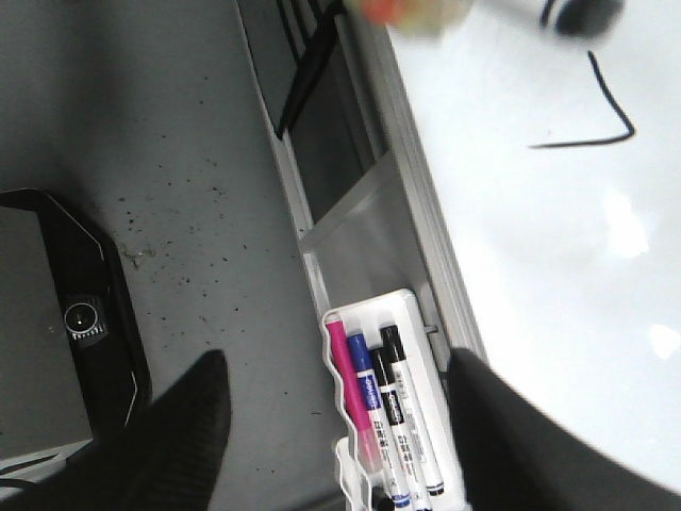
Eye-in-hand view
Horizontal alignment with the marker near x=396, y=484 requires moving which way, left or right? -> right
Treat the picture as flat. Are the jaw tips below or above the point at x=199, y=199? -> below
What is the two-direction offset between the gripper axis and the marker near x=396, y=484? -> right 1.8 inches, down 10.3 inches
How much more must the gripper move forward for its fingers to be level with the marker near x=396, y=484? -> 9.1 inches
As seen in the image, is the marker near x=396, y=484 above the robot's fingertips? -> no
